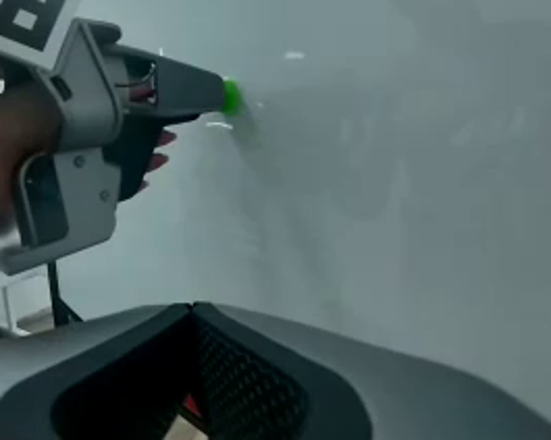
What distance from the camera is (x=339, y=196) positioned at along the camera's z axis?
20.6 cm

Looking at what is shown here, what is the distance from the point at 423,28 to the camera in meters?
0.154

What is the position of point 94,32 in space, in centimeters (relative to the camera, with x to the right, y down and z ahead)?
(-7.8, -8.3, 10.6)

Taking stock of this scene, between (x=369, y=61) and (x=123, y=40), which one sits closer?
(x=369, y=61)

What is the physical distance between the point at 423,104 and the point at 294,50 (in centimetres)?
9.5

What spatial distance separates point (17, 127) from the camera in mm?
103

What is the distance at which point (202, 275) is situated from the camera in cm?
30.0

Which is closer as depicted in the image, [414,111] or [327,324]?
[414,111]

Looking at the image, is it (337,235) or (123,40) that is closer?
(337,235)

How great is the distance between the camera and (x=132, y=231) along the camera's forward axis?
1.232ft

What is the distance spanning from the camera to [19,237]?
115 millimetres

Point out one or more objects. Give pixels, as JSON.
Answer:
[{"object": "magnet", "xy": [231, 98]}]

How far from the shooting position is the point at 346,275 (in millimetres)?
214

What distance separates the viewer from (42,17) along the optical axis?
0.083 meters

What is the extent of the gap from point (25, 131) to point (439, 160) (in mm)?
208

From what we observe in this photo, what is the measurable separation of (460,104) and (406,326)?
0.129m

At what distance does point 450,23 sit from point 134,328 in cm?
20.1

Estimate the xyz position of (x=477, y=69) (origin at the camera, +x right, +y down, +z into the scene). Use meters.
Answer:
(0.109, -0.071, 0.145)
